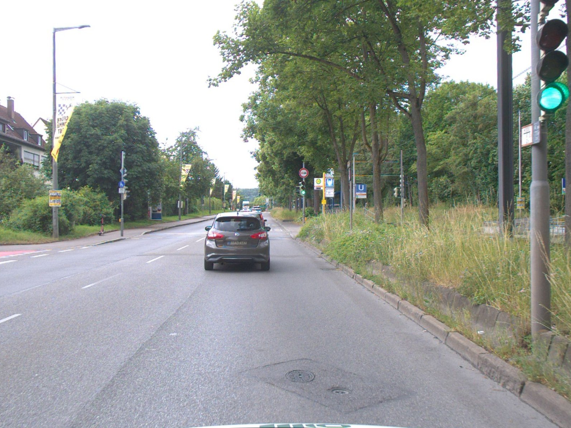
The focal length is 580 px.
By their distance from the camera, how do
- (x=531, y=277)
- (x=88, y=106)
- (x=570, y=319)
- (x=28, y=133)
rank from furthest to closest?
(x=28, y=133) → (x=88, y=106) → (x=531, y=277) → (x=570, y=319)

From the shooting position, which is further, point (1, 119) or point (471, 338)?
point (1, 119)

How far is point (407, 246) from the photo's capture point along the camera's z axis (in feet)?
36.6

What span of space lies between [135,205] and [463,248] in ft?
172

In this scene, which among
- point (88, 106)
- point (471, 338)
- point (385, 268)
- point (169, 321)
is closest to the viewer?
point (471, 338)

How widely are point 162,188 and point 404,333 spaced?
5293cm

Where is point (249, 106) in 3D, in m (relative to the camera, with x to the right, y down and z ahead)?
(-2.01, -5.77, 32.49)

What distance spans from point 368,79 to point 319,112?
13202mm

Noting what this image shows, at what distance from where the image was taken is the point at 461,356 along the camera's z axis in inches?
249

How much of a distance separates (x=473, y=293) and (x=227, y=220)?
334 inches

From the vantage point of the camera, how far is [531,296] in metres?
6.14

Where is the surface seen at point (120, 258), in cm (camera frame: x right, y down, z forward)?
(-572, 146, 1985)

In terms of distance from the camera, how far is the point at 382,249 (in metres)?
13.6

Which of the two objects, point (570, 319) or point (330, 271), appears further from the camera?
point (330, 271)

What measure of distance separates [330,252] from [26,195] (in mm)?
25120

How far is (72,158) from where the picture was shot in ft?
148

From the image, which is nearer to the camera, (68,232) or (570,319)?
(570,319)

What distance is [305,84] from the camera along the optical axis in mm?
22561

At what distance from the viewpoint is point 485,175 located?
4932 cm

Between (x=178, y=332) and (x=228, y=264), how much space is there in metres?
7.53

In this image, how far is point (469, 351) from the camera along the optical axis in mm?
6413

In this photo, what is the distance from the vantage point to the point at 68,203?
109 ft

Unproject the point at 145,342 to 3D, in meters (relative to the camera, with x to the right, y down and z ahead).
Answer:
(-1.66, 1.45, 6.79)
